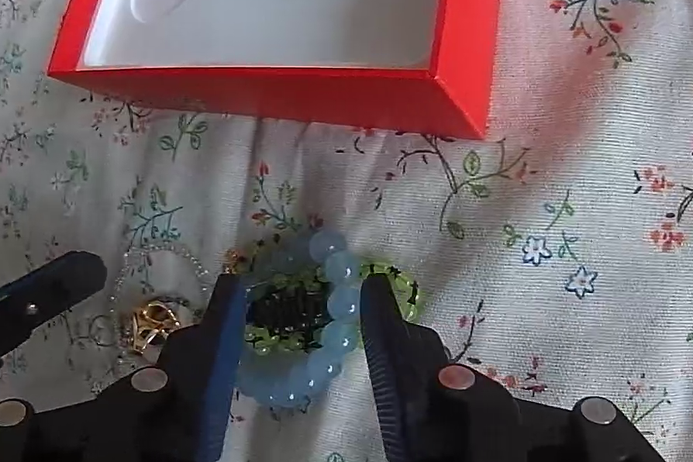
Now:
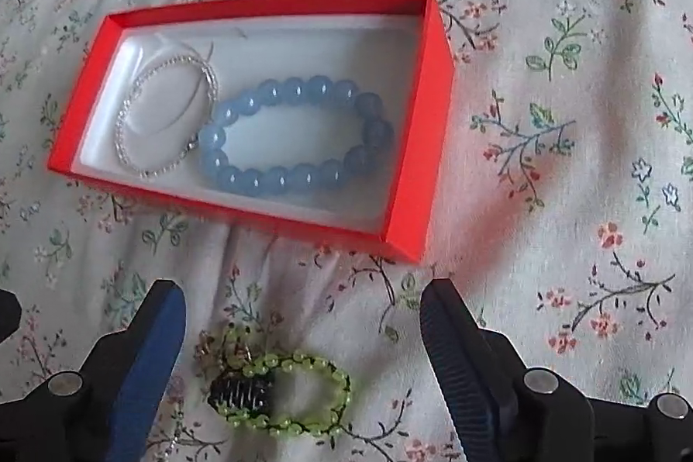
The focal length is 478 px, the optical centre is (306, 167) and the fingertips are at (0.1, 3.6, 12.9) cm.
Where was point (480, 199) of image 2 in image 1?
[553, 58]
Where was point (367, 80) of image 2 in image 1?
out of view
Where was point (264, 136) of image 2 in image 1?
out of view
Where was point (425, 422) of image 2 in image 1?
[501, 344]
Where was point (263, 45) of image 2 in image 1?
out of view
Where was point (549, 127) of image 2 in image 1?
out of view
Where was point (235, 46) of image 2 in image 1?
out of view
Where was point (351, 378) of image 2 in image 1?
[416, 285]
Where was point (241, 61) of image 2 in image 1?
out of view
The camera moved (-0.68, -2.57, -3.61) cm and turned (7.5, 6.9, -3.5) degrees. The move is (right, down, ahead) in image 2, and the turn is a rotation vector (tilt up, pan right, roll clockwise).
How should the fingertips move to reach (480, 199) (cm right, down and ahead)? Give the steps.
Same point in image 1: (553, 58)
Lens distortion: too large to triangulate
Estimated depth ≈ 18.7 cm
Right of the camera ≈ 7.2 cm
Down from the camera ≈ 1.3 cm
From the fingertips = (right, down, depth) - fingertips = (7.2, 1.3, 18.7) - (0.1, 3.6, 12.9) = (7.1, -2.3, 5.8) cm
Is that point where the fingertips would close? no
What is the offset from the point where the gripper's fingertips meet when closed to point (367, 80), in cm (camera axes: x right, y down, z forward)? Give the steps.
Same point in image 1: out of view, so can't triangulate
Estimated depth ≈ 17.9 cm
Right of the camera = (x - centre x) · depth / focal length = (367 - 306) · 17.9 / 478 = 2.3 cm
Down from the camera = (y - centre y) · depth / focal length = (80 - 167) · 17.9 / 478 = -3.3 cm
From the fingertips = (right, down, depth) - fingertips = (2.3, -3.3, 17.9) - (0.1, 3.6, 12.9) = (2.2, -6.9, 5.0) cm
Is that point where the fingertips would close? no
